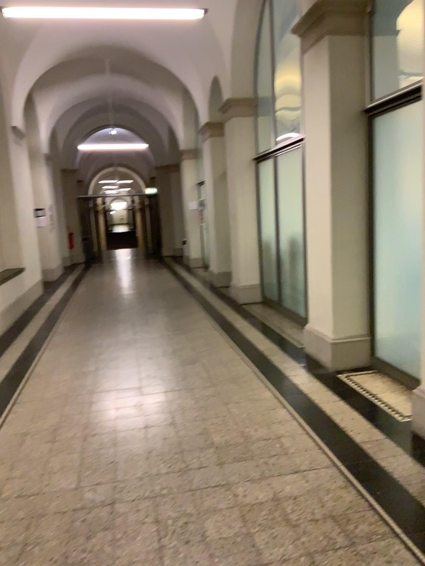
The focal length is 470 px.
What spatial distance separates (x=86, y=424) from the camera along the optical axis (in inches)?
129

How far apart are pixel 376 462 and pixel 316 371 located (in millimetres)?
1496

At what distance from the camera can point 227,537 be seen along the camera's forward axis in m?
2.09

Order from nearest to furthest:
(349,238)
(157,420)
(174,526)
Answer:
(174,526)
(157,420)
(349,238)

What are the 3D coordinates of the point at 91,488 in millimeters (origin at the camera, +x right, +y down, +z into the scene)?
(-646, 1134, 2520)

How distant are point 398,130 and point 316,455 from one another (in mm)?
2634

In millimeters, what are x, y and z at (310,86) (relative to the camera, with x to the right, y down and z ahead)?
(884, -1714, 4234)

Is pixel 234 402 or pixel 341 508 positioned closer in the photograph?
pixel 341 508

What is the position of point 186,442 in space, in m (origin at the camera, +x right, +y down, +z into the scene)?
(-0.16, 1.04, 2.96)

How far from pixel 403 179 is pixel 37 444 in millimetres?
3316

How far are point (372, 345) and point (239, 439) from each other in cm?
185

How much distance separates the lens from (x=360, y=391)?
3.62 meters

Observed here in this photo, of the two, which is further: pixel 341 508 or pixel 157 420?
pixel 157 420

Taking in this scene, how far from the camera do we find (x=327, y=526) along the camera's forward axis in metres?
2.11

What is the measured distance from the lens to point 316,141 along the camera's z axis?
4270mm

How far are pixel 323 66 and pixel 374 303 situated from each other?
6.86 ft

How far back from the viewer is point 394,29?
12.1 ft

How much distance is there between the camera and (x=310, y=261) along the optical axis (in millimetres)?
4598

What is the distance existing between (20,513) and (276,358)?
106 inches

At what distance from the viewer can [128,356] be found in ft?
15.7

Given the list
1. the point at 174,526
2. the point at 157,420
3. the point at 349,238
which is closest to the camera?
the point at 174,526

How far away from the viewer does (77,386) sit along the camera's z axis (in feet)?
13.2
